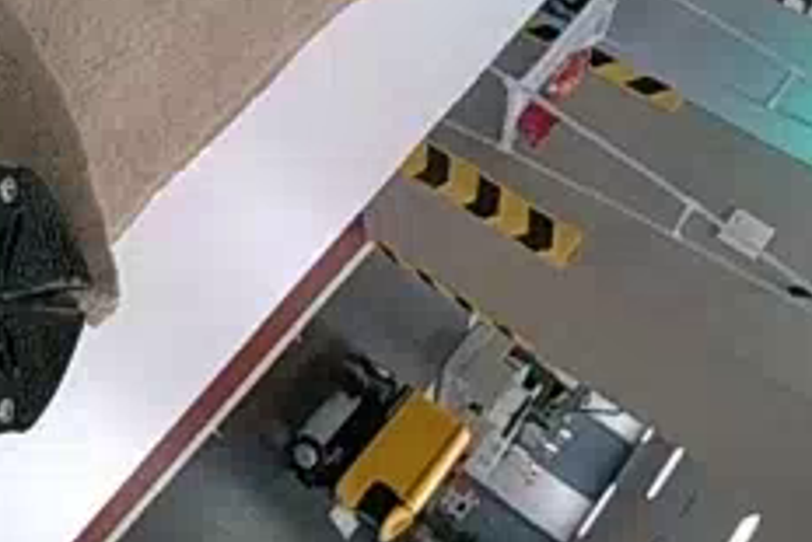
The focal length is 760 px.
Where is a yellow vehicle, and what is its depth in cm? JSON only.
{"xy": [379, 445], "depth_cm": 404.2}
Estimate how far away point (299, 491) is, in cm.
512.6
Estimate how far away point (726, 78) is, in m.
2.360
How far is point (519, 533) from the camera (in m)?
13.674
